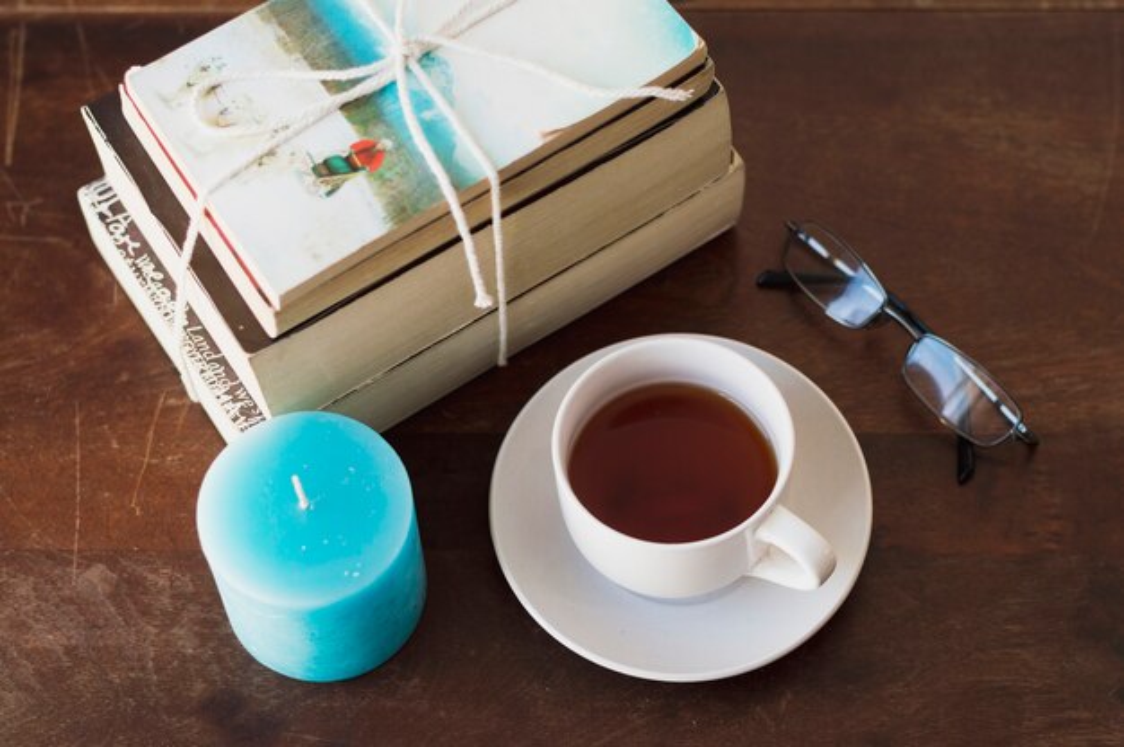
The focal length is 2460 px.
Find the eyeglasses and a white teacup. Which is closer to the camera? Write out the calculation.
Eyeglasses: pixel (923, 354), depth ≈ 99.5 cm
White teacup: pixel (728, 548), depth ≈ 90.0 cm
Compare the depths: 90.0 < 99.5
Closer: white teacup
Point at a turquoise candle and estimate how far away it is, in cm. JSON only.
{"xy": [313, 546], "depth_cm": 90.0}
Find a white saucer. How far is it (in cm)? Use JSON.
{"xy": [699, 622], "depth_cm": 93.7}
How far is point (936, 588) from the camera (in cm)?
95.4
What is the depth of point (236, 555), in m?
0.90
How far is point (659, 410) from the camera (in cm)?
95.9
